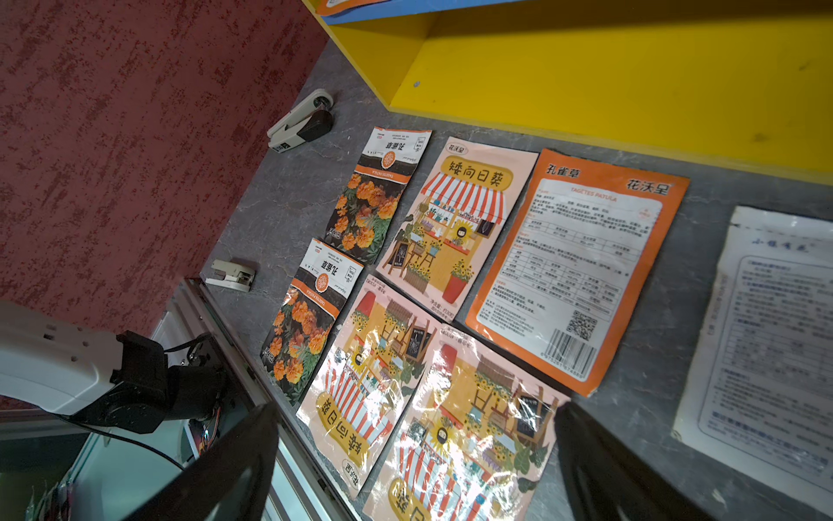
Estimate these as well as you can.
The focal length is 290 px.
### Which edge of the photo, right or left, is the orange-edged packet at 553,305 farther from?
Left.

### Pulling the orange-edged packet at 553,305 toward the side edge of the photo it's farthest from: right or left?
Left.

